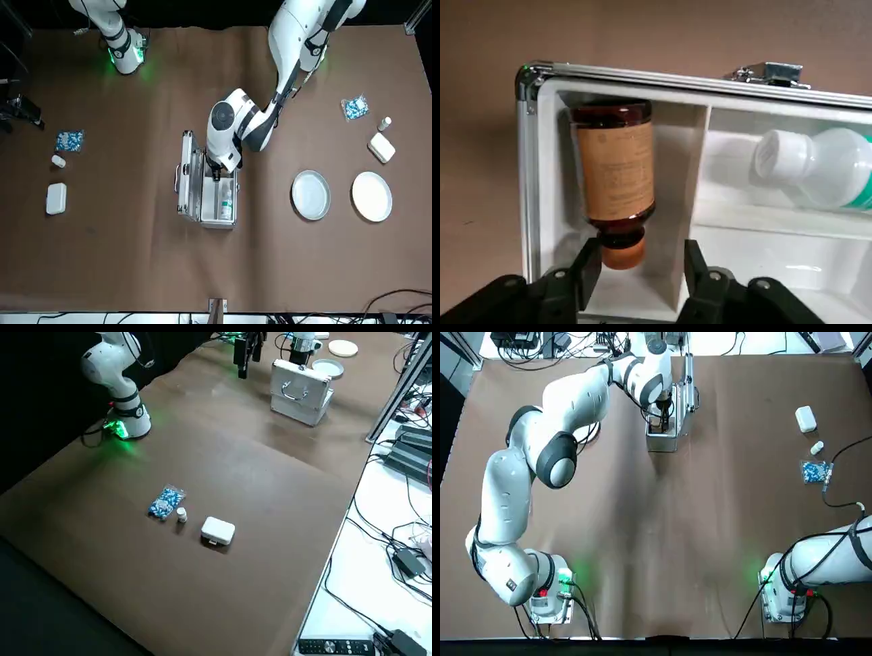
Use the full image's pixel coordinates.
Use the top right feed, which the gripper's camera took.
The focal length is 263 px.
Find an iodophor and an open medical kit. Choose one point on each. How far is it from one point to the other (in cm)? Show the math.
Iodophor: at (615, 172), depth ≈ 12.5 cm
Open medical kit: at (534, 169), depth ≈ 13.6 cm
Gap in the image plane ≈ 4.4 cm
Depth gap = 13.6 − 12.5 = 1.1 cm
Straight-line distance = √(gap in the image plane² + depth gap²) = √(4.4² + 1.1²) = 4.5 cm
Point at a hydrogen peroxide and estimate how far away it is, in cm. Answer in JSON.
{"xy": [818, 169], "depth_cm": 13.9}
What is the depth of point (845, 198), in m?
0.14
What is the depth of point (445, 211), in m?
0.27
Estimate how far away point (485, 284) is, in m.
0.29
